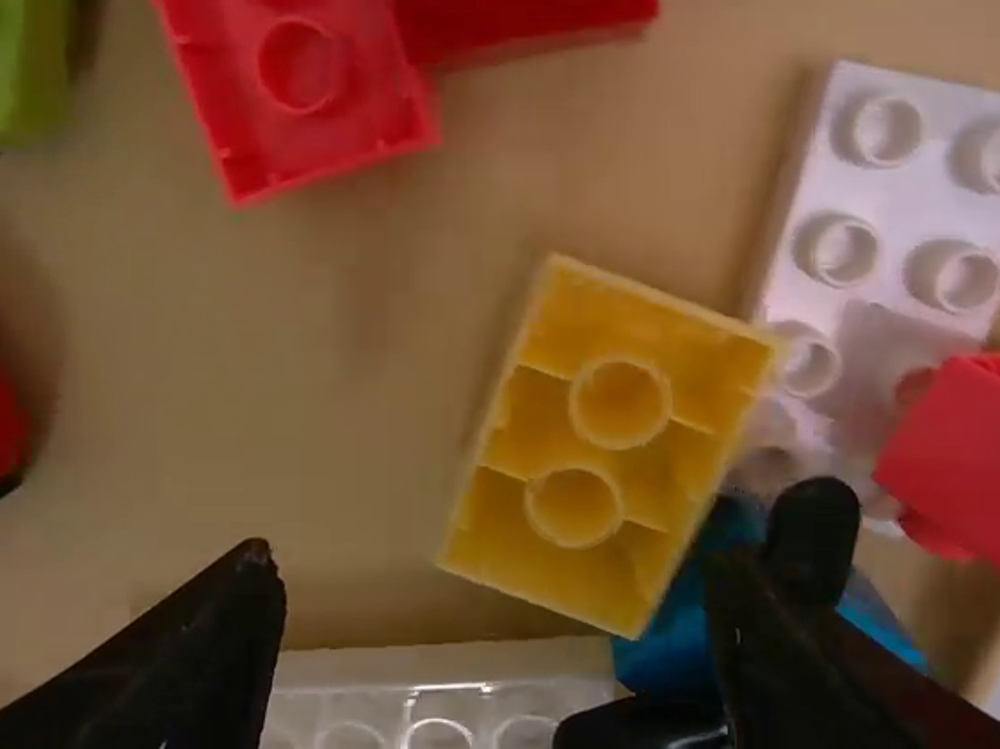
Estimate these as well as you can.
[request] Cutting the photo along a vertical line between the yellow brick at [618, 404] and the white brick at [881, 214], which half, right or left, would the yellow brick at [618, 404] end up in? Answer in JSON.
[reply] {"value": "left"}
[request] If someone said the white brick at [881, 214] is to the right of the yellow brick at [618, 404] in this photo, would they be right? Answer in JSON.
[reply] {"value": "yes"}
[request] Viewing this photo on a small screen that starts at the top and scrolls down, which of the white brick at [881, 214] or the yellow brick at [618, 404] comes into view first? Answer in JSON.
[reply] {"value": "the white brick"}
